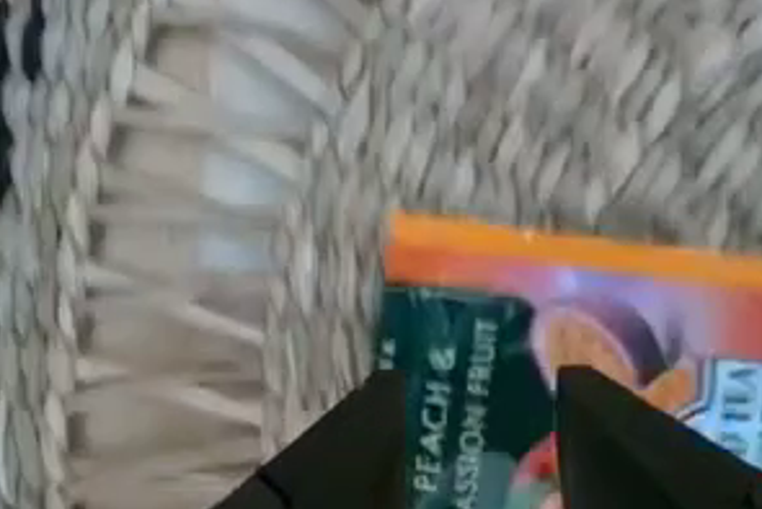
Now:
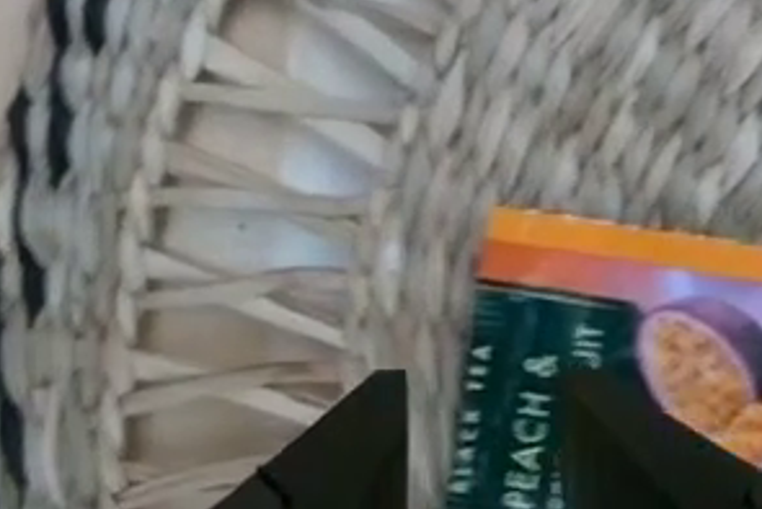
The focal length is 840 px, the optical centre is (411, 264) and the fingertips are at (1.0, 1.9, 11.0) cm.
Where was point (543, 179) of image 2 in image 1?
[443, 187]
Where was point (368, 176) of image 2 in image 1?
[283, 188]
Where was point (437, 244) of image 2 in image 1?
[348, 249]
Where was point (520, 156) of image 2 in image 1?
[421, 166]
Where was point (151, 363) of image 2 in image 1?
[90, 365]
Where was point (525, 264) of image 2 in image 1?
[430, 266]
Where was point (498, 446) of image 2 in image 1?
[410, 433]
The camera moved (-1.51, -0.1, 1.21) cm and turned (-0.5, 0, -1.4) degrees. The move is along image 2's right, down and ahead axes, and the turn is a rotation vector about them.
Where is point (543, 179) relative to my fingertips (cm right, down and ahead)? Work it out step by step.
In image 1: (443, 187)
Lens distortion: small
Without the rotation = (443, 187) rotated by (0.5, 0, 1.4) degrees = (445, 180)
Disparity in x = 445 - 543 = -98 px
Pixels from centre = 445 - 411 = 34 px
Depth = (focal length * move right - pixels from centre * move ahead) / disparity = (840 * (-1.51) - 34 * 1.21) / (-98) = (-1268.4 - 41.14) / (-98) = -1309.54 / (-98) = 13.4 cm
Right of the camera = (x - centre x) * depth / focal length = (543 - 411) * 13.4 / 840 = 2.1 cm
Down from the camera = (y - centre y) * depth / focal length = (179 - 264) * 13.4 / 840 = -1.4 cm
Offset = (right, down, depth) - fingertips = (2.1, -1.4, 13.4) - (1.0, 1.9, 11.0) = (1.1, -3.3, 2.4) cm
Would closing now pinch that exact spot? no
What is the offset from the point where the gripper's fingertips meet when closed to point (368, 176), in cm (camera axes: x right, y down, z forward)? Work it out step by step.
In image 1: (283, 188)
Lens distortion: small
Without the rotation = (283, 188) rotated by (0.5, 0, 1.4) degrees = (285, 177)
Disparity in x = 285 - 368 = -83 px
Pixels from centre = 285 - 411 = -126 px
Depth = (focal length * move right - pixels from centre * move ahead) / disparity = (840 * (-1.51) - (-126) * 1.21) / (-83) = (-1268.4 - (-152.46)) / (-83) = -1115.94 / (-83) = 13.4 cm
Right of the camera = (x - centre x) * depth / focal length = (368 - 411) * 13.4 / 840 = -0.7 cm
Down from the camera = (y - centre y) * depth / focal length = (176 - 264) * 13.4 / 840 = -1.4 cm
Offset = (right, down, depth) - fingertips = (-0.7, -1.4, 13.4) - (1.0, 1.9, 11.0) = (-1.7, -3.3, 2.4) cm
Would closing now pinch that exact spot? no
